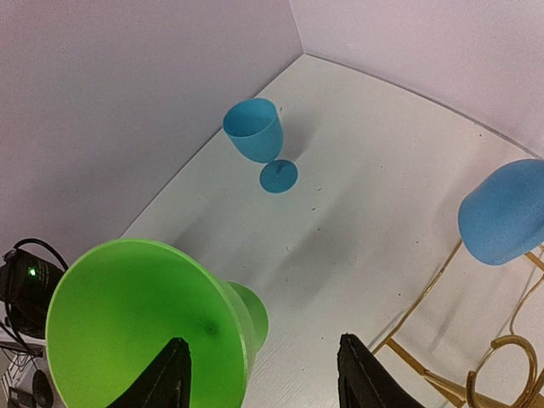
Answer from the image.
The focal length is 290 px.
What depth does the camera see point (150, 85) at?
Roughly 48.9 cm
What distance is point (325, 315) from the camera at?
Roughly 41.6 cm
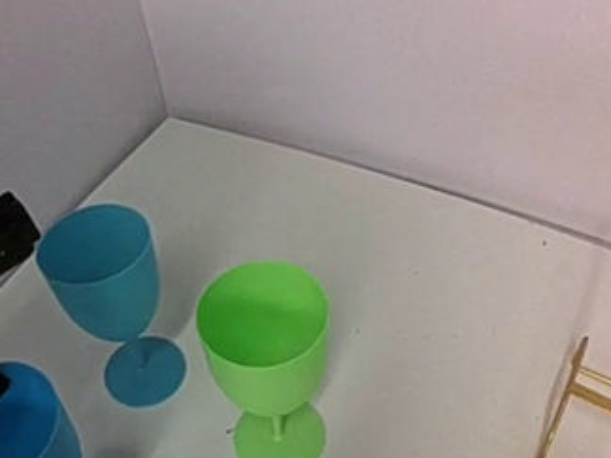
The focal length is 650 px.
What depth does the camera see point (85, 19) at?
Roughly 65.9 cm
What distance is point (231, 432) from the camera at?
Roughly 50.8 cm
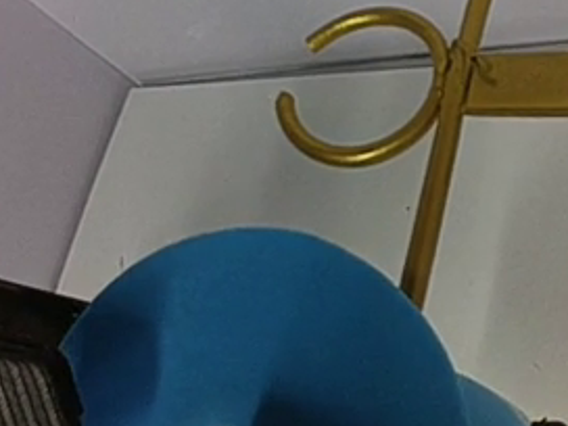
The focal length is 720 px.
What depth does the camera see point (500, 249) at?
Roughly 46.5 cm
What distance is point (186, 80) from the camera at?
Roughly 75.6 cm
